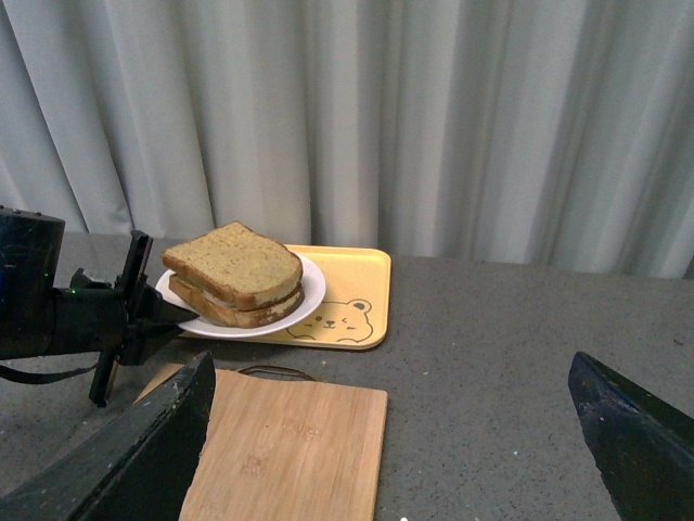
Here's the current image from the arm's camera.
| the spot at pixel (557, 100) depth (from camera) | 21.9 inches |
| distance camera to the spot at pixel (359, 280) | 24.9 inches |
| the spot at pixel (25, 109) depth from viewpoint | 25.6 inches |
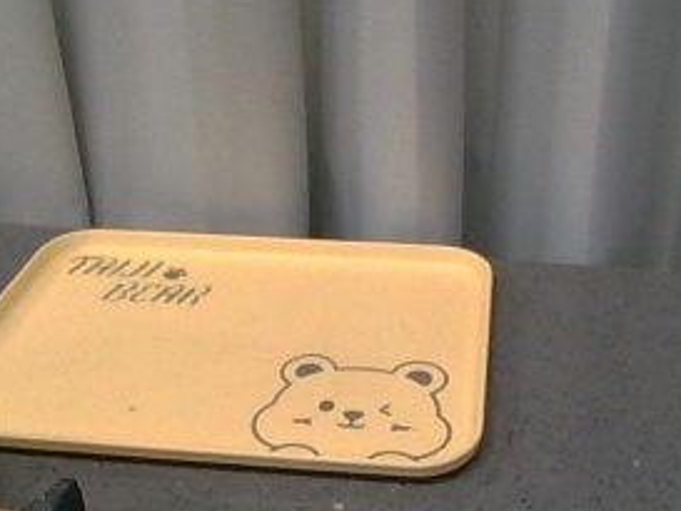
| the spot at pixel (522, 16) depth (from camera) | 25.7 inches |
| distance camera to the spot at pixel (480, 16) | 25.9 inches |
| the spot at pixel (412, 118) depth from viewpoint | 26.1 inches |
